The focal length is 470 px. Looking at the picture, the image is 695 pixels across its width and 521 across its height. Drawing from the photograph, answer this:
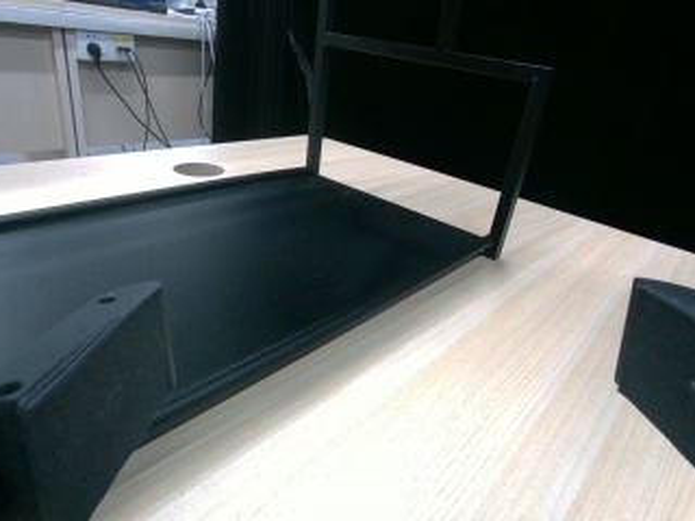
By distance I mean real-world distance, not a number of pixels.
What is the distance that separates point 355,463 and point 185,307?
0.12 metres

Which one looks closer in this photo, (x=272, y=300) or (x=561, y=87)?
(x=272, y=300)

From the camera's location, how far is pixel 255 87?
1553mm

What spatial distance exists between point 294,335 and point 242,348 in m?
0.03

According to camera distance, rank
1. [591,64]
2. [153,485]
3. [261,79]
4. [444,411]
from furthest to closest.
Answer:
[261,79] → [591,64] → [444,411] → [153,485]

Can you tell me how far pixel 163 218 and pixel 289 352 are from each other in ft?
0.57

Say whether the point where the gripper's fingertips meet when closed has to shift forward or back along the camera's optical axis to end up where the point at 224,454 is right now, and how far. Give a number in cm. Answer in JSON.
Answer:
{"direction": "forward", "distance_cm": 5.6}

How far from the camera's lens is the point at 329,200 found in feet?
1.35

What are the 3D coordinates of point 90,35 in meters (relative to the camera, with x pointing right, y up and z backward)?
(-0.778, 0.680, -1.432)

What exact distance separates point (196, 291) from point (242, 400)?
81 mm

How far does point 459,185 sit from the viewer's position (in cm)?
52.7

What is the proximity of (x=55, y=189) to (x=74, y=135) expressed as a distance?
132.3 cm

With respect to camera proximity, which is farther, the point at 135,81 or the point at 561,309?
the point at 135,81

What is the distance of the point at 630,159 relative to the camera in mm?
922

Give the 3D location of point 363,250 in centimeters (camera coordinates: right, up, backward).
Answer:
(1.1, 0.7, -32.7)

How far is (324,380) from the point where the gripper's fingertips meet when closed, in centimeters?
11.1

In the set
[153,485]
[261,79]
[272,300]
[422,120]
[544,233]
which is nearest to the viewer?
[153,485]

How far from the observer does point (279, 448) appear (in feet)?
0.57

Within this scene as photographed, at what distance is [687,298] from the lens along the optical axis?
0.08 meters

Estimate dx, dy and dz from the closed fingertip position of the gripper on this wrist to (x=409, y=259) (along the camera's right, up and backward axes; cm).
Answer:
(3.0, 0.8, -20.8)

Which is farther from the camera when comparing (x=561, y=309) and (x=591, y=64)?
(x=591, y=64)

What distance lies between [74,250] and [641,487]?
304 millimetres

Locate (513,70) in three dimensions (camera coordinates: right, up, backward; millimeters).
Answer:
(112, 128, -313)

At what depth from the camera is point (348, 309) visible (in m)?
0.25

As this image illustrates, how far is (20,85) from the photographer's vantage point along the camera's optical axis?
1.37 m

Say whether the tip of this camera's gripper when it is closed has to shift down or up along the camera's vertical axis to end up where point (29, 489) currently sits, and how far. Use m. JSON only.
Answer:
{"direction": "down", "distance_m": 0.019}

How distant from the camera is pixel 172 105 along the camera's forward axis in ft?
5.58
